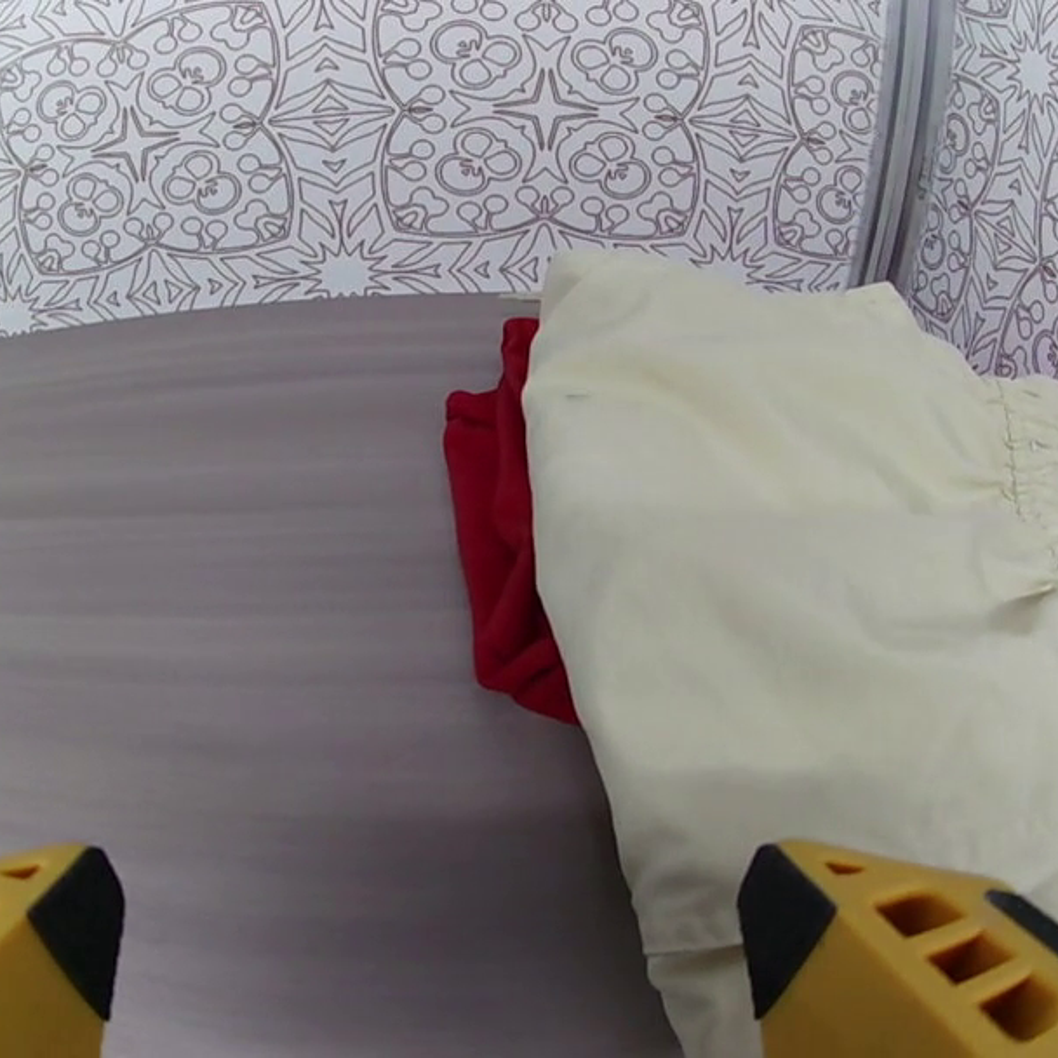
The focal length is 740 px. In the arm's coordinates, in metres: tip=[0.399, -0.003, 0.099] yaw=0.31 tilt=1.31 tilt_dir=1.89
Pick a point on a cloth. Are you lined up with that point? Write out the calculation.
Cloth: pixel (517, 658)
Where the gripper would land if lowered vertically: (476, 1008)
Offset right in the picture: about 0.015 m
Offset up in the picture: about 0.099 m
Picture right, in the arm's axes = (cos(yaw), sin(yaw)) = (cos(0.31), sin(0.31)) = (0.952, 0.305)
Picture up, in the arm's axes = (-sin(yaw), cos(yaw)) = (-0.305, 0.952)
Move = offset right * picture right + offset up * picture up = 0.015 * (0.952, 0.305) + 0.099 * (-0.305, 0.952) = (-0.016, 0.099) m
Target = tip + move = (0.399, -0.003) + (-0.016, 0.099) = (0.383, 0.096) m
Distance to move = sqrt((-0.016)^2 + 0.099^2) = 0.100 m
Lined up (within 0.02 m)? 0.100 >= 0.02, so no
